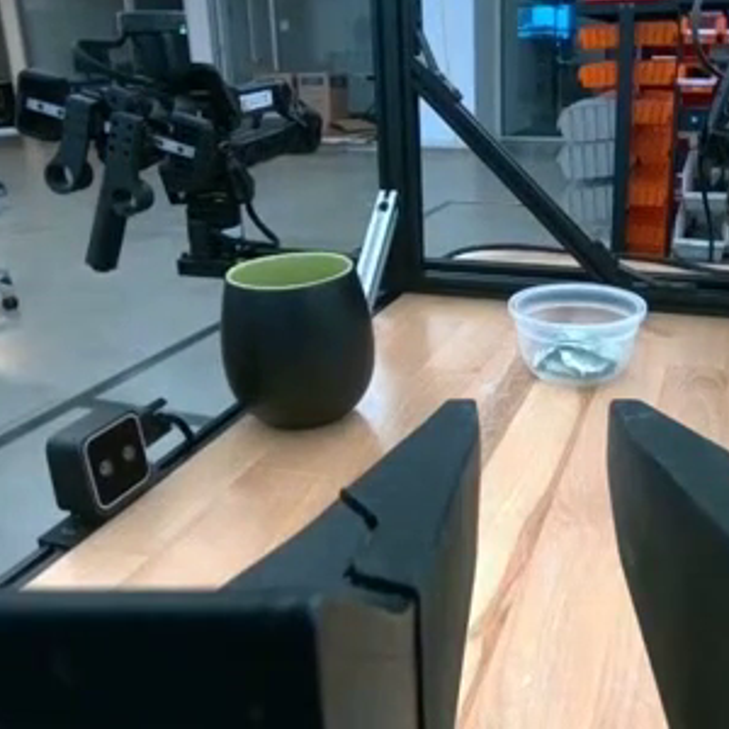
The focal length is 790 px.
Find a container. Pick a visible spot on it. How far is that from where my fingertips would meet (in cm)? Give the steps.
Where the fingertips would meet: pixel (539, 432), depth ≈ 10.9 cm
Container: pixel (560, 331), depth ≈ 58.8 cm
Forward = object depth − fingertip depth = 58.8 − 10.9 = 47.9 cm
Right of the fingertips ≈ 6.2 cm
Down from the fingertips ≈ 0.6 cm
Straight-line distance = √(forward² + right² + down²) = √(47.9² + 6.2² + 0.6²) = 48.3 cm
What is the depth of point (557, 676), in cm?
31.9
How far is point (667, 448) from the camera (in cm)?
8.8
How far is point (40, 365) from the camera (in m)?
2.889
